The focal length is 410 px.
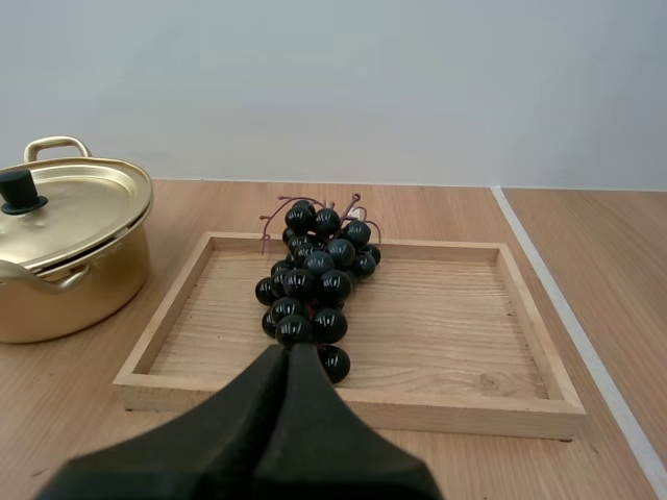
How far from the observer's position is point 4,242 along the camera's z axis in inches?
10.08

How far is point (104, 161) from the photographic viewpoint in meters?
0.353

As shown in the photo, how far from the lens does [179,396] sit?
0.230 meters

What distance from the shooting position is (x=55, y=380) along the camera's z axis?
25.9 cm

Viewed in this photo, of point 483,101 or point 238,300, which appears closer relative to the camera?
point 238,300

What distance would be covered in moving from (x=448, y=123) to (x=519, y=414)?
31.4 cm

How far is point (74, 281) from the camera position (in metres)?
0.255

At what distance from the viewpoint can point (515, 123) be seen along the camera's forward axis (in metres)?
0.428

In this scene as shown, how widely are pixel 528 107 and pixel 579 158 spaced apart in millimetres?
89

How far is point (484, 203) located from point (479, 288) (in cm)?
15.8

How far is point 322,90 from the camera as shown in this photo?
420mm

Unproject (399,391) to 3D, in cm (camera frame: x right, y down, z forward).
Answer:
(3.8, 8.2, 24.2)

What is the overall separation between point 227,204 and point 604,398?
375 millimetres

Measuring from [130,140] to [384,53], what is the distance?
30.3 cm

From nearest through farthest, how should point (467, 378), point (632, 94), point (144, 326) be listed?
point (467, 378) → point (144, 326) → point (632, 94)

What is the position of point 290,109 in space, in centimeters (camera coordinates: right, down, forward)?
(-4.9, -15.6, 43.5)

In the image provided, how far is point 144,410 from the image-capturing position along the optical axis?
0.241m

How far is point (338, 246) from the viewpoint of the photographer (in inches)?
11.18

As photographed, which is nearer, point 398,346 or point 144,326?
point 398,346

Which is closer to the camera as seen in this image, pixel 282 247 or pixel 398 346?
pixel 398 346

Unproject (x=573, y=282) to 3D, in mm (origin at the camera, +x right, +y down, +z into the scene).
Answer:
(198, 24, 334)

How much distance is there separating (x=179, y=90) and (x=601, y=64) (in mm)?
427

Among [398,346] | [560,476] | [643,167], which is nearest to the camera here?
[560,476]
